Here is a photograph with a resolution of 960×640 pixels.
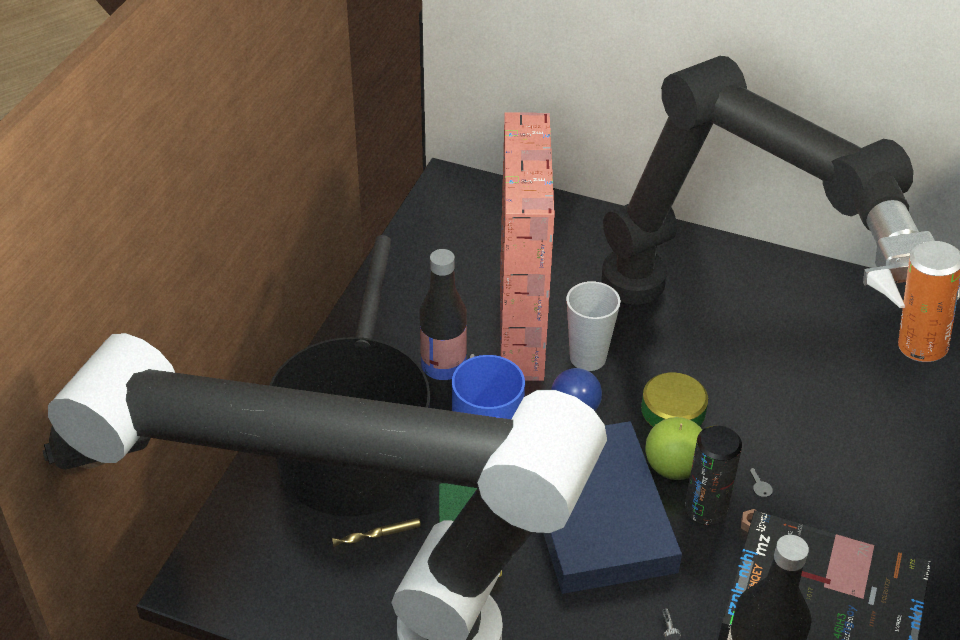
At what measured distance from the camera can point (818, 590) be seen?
1.571 meters

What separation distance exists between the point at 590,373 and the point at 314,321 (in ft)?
2.185

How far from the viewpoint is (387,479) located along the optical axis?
168.1 centimetres

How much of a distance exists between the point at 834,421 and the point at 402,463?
0.751 metres

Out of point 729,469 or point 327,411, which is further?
point 729,469

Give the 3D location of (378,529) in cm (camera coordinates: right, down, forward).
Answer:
(-12.3, 25.5, 168.7)

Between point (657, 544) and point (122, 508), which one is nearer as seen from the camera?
point (657, 544)

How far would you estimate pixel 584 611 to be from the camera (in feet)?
5.312

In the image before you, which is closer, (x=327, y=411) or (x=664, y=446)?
(x=327, y=411)

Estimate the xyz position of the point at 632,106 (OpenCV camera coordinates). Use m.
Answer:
(0.220, -0.308, 2.005)

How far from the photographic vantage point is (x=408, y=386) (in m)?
1.785

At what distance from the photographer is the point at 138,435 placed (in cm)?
140.3

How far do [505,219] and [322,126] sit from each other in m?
0.563

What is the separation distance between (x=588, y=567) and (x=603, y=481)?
12.9cm

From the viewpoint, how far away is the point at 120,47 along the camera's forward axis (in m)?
1.538

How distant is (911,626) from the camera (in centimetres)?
153.8

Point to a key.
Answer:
[760, 486]

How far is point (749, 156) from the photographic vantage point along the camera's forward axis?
1.988 m
